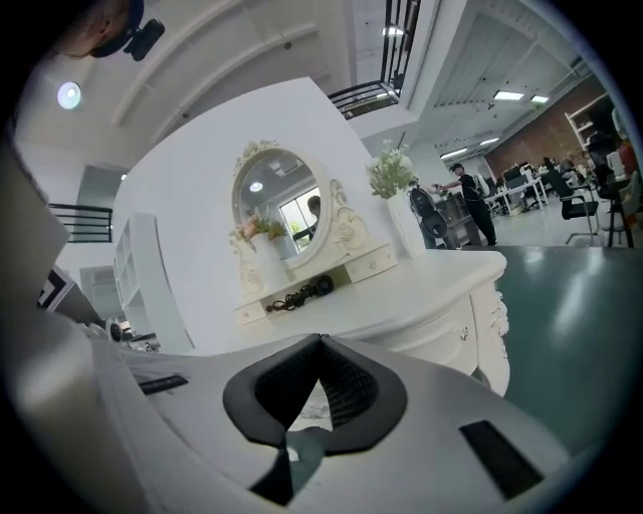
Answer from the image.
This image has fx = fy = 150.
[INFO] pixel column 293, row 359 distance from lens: 7.6 centimetres.
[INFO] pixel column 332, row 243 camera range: 62.2 centimetres.
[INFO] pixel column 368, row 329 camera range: 20.9 centimetres.
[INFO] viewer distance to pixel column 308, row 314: 39.8 centimetres.
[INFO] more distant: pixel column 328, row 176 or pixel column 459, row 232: Pixel column 459, row 232.
